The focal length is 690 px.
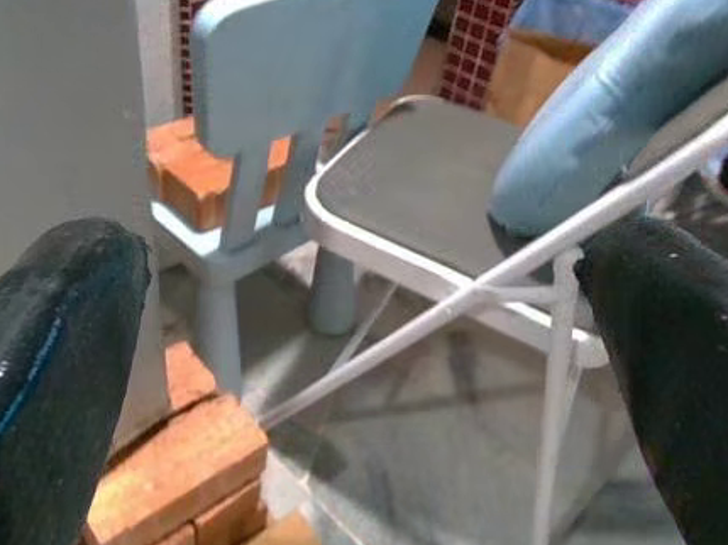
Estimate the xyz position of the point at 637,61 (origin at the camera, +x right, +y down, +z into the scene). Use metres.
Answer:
(0.239, -0.185, 0.600)

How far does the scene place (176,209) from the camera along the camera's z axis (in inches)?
35.98

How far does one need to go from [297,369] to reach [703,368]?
1060 mm

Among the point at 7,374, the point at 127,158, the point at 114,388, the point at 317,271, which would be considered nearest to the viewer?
the point at 7,374

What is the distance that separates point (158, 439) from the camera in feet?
2.513

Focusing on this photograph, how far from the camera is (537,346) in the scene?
71.8 centimetres

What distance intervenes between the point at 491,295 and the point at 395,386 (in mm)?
479

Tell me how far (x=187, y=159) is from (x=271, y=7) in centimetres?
32.4

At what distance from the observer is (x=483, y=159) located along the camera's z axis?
0.895 m

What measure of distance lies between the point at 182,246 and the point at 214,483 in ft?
1.016

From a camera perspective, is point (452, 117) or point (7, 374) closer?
point (7, 374)

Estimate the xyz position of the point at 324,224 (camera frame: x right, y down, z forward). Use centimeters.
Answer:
(-4.5, -5.4, 75.9)

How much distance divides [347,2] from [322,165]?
22.5 cm

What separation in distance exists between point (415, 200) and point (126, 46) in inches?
16.20

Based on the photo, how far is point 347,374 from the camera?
850 mm

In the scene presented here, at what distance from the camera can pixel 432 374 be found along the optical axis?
115.0 centimetres

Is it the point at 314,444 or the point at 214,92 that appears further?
the point at 314,444

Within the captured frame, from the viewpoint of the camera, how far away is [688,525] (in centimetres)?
8.3

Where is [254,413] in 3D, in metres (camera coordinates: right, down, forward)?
(-0.165, 0.211, 1.042)

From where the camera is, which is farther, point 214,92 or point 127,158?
point 214,92

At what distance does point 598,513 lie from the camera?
1003 mm

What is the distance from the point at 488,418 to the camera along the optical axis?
43.23 inches

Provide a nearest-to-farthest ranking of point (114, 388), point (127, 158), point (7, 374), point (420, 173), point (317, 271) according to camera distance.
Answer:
point (7, 374) → point (114, 388) → point (127, 158) → point (420, 173) → point (317, 271)
